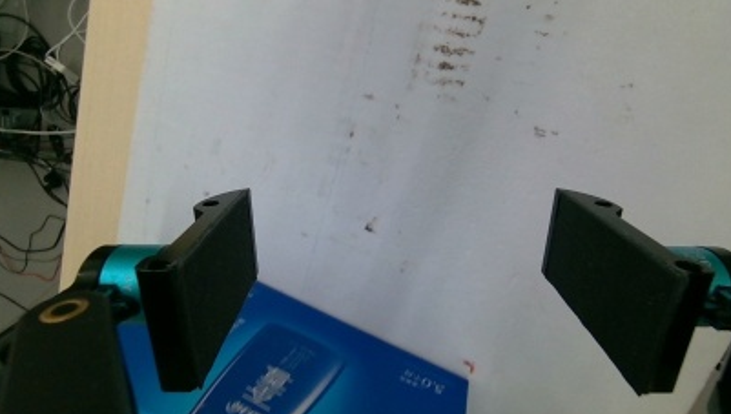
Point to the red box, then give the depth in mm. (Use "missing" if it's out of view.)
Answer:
missing
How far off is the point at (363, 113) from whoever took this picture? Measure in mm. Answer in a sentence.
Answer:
Looking through the camera, the point at (363, 113) is about 307 mm away.
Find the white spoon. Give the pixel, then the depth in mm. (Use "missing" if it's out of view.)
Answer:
missing
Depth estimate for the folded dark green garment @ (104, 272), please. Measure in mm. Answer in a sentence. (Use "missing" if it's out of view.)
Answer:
missing
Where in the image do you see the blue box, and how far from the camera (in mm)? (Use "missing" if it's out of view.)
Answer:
(345, 376), 283 mm
